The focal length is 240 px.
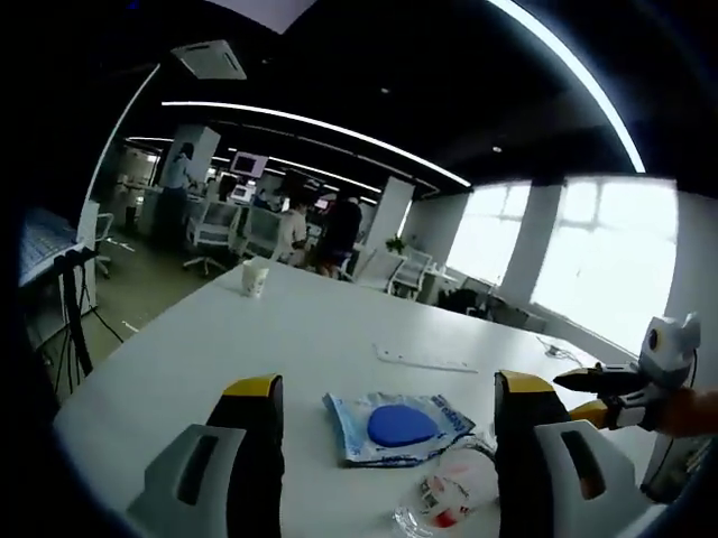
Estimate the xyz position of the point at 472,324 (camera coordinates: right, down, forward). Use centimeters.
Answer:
(44.2, 23.7, 108.5)

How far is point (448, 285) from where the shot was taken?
11.278 feet

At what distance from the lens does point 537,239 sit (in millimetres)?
2702

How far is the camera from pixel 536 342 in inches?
45.15

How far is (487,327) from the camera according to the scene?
3.647ft

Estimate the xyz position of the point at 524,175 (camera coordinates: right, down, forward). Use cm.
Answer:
(229.2, -161.9, 308.8)

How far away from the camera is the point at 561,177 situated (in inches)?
93.67

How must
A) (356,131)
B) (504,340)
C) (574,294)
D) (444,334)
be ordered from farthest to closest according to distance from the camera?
(356,131) > (574,294) > (504,340) > (444,334)

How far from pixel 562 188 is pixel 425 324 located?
304.1 centimetres

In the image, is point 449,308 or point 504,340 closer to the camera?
point 504,340

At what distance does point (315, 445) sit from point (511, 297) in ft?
10.758

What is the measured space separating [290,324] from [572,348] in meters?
1.907

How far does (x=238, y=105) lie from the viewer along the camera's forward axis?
8.819 ft

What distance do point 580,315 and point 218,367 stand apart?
2.847m

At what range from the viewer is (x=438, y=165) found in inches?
157.61

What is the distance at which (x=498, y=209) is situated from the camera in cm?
366.5
